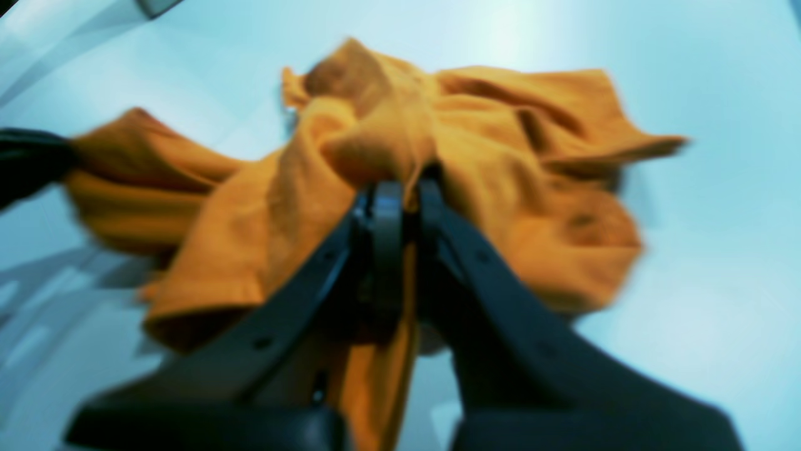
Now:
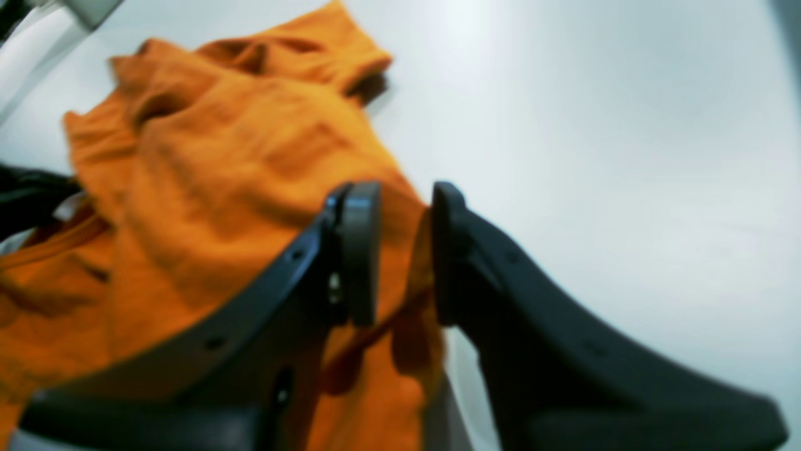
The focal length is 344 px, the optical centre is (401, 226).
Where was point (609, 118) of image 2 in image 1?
[715, 342]
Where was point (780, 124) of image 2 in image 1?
out of view
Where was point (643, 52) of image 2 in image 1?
[749, 273]
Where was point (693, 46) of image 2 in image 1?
[798, 283]
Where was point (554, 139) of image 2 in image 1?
[658, 349]
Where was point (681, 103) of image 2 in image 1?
[787, 348]
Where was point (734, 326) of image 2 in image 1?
out of view
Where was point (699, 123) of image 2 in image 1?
out of view
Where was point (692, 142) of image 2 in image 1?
[796, 398]
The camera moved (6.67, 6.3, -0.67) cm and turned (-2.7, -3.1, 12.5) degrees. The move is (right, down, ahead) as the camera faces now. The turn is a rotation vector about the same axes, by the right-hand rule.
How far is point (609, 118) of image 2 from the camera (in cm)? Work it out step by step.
In image 1: (715, 342)
Lens distortion: small
Without the rotation = (715, 342) rotated by (2.7, 3.1, -12.5) degrees = (764, 255)
Disparity in x = 764 - 609 = 155 px
Pixels from centre = 764 - 401 = 363 px
Depth = (focal length * move right - pixels from centre * move ahead) / disparity = (344 * 6.67 - 363 * (-0.67)) / 155 = (2294.48 - (-243.21)) / 155 = 2537.69 / 155 = 16.4 cm
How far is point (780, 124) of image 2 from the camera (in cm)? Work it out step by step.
In image 1: out of view, so can't triangulate
Depth by eye ~ 13.5 cm
